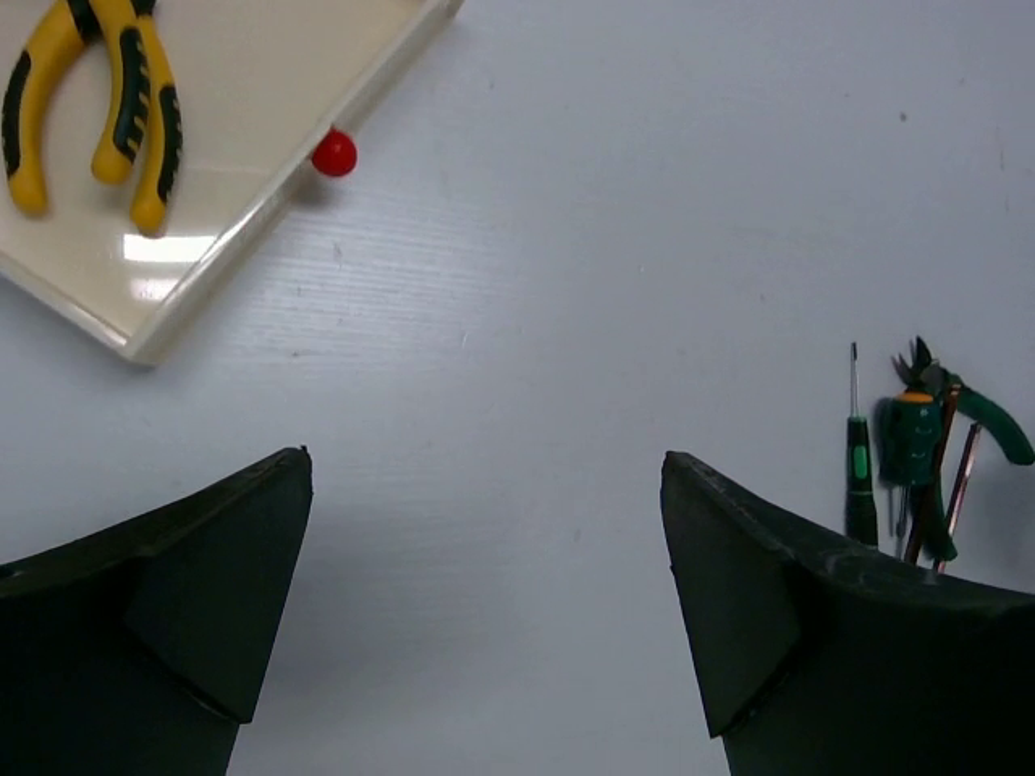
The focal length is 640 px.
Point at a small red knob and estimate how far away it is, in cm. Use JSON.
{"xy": [335, 152], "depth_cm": 25.5}
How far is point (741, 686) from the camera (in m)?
0.097
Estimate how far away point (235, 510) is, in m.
0.111
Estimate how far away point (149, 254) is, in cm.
26.4
